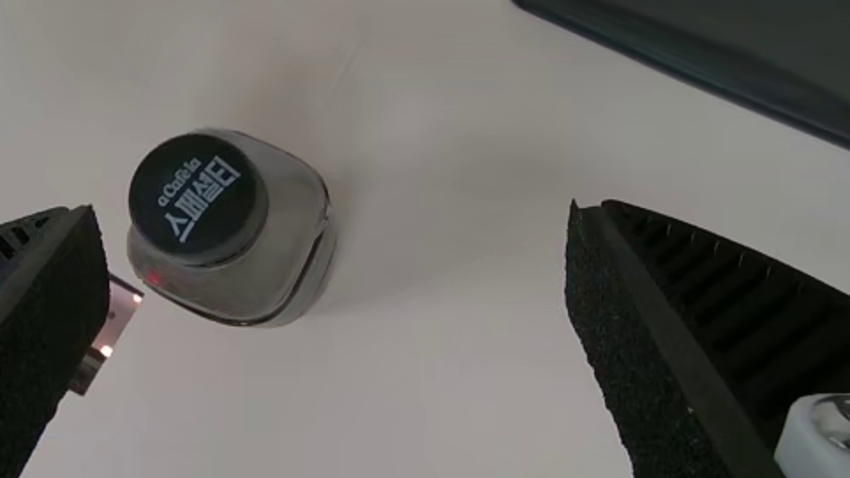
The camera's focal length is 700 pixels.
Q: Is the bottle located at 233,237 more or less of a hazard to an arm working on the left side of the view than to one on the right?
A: More.
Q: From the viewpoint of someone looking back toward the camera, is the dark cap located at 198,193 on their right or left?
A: Right.
